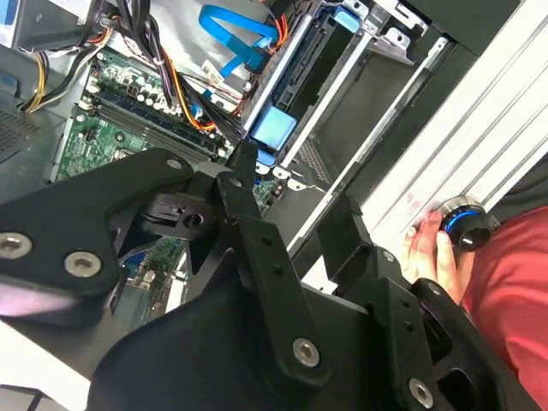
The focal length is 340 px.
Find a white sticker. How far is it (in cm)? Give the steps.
Pixel: (211, 73)
Edge pixels: (204, 62), (220, 83)
Apparent size = √((220 − 204)² + (83 − 62)²) = 26 px
True size ≈ 2.5 cm
Depth = focal length × true size / apparent size = 340 × 2.5 / 26 = 32.7 cm
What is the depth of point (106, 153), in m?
0.389
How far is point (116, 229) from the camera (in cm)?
8.6
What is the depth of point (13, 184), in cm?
31.5
